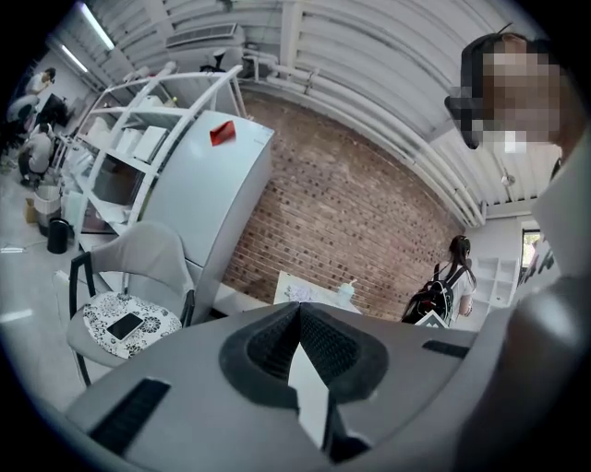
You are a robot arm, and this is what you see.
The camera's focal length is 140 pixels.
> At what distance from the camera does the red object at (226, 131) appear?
roughly 65.4 cm
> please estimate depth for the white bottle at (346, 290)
roughly 85.9 cm
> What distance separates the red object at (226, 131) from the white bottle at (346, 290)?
roughly 124.4 cm
